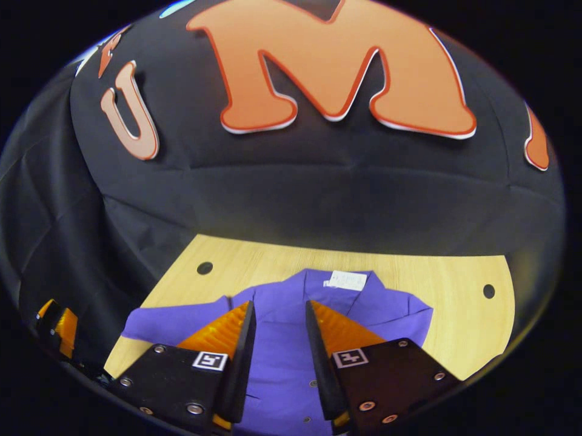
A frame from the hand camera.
### the pale wooden table at column 431, row 285 vs point column 182, row 272, which is further away
Return JSON.
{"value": "point column 182, row 272"}

### point column 408, row 269 vs point column 309, row 169, which is further away
Return JSON.
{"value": "point column 408, row 269"}

### point column 257, row 195 vs point column 340, row 174, which is further away
Return JSON.
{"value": "point column 257, row 195"}

